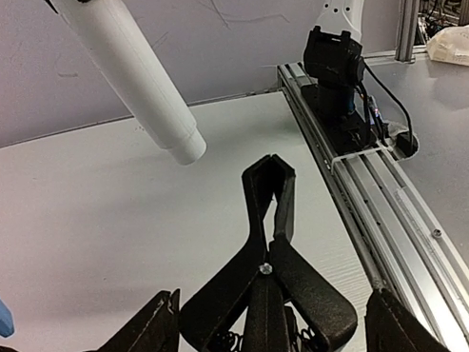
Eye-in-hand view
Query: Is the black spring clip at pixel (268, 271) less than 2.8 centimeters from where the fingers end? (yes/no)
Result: yes
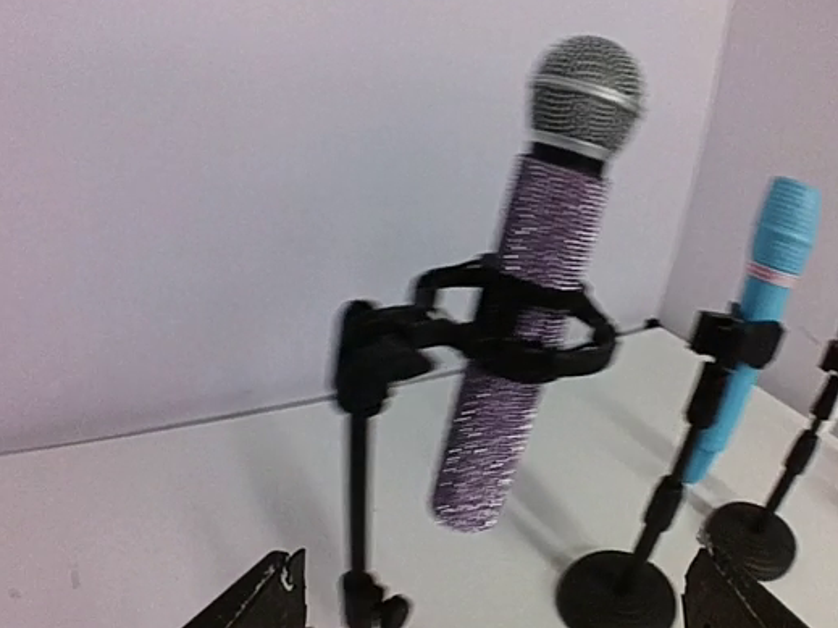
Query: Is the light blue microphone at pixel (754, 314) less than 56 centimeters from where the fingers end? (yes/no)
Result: yes
